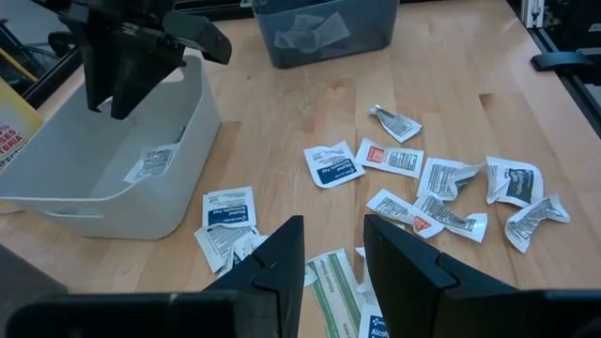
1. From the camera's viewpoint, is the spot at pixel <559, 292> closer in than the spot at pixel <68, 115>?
Yes.
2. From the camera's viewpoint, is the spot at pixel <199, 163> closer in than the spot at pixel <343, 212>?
No.
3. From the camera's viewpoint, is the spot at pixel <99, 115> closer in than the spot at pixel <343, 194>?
No.
